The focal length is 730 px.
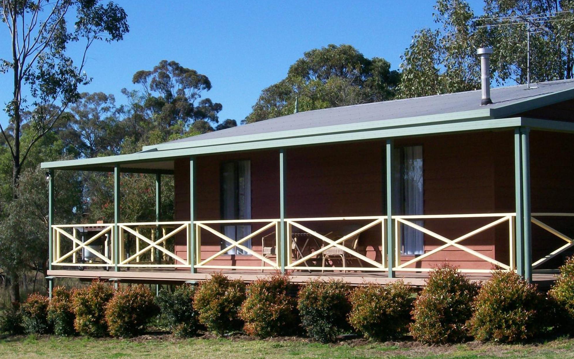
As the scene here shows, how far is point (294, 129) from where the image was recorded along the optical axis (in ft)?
49.2

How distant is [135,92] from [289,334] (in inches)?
1587

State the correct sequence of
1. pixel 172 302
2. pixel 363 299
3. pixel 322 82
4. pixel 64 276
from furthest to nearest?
pixel 322 82
pixel 64 276
pixel 172 302
pixel 363 299

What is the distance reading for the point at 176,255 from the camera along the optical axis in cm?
1507

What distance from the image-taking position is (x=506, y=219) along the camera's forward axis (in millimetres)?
10392

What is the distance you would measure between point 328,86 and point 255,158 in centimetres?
2237

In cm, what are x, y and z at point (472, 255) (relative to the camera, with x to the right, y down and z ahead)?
(312, 127, 1220)

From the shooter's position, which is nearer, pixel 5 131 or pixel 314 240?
pixel 314 240

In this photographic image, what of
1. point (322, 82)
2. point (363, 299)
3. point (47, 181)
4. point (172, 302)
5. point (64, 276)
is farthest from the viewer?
point (322, 82)

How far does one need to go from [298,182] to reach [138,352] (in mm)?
5073

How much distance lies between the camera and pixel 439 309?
1014cm

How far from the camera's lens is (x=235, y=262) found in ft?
52.1

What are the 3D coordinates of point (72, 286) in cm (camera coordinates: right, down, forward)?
(-684, 340, 2313)

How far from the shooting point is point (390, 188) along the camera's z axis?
36.4 feet

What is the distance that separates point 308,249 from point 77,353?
180 inches

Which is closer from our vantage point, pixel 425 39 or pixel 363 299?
pixel 363 299

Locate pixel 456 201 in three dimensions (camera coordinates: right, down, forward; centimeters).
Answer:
(296, 38, 1265)

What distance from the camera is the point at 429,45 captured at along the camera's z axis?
93.5ft

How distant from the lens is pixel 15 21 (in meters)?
23.1

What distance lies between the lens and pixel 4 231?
20248mm

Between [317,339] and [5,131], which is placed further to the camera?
[5,131]

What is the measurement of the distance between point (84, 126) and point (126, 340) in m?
37.9

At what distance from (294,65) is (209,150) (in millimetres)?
31284
